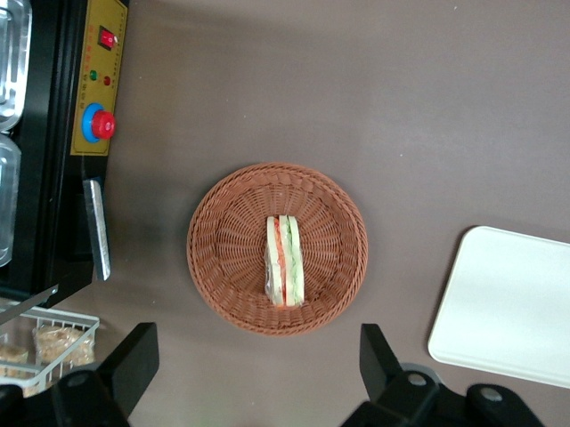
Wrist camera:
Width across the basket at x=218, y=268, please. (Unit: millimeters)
292 millimeters
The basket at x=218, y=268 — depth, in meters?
Somewhere near 0.608 meters.
